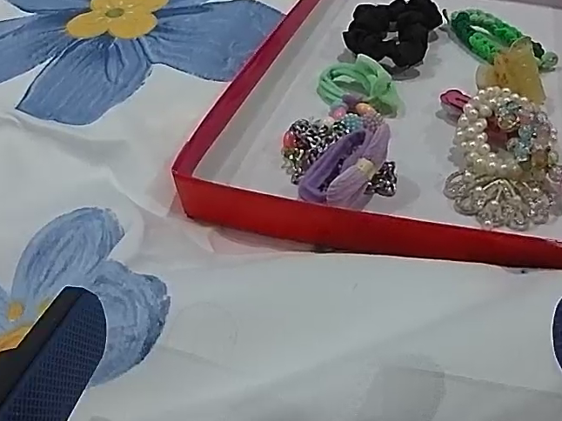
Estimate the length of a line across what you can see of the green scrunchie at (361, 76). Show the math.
Actual size ≈ 4.7 cm
Opposite edges: (320, 75), (394, 86)
Size in pixels = √((394 - 320)² + (86 - 75)²) = 75 px
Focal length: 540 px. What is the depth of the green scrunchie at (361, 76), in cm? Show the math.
Distance = focal length × actual size / size in pixels = 540 × 4.7 / 75 = 33.8 cm
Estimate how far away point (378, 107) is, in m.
0.305
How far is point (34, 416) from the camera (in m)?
0.072
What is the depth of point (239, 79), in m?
0.296
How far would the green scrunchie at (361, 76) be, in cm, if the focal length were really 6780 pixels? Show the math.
Distance = focal length × actual size / size in pixels = 6780 × 4.7 / 75 = 424.9 cm
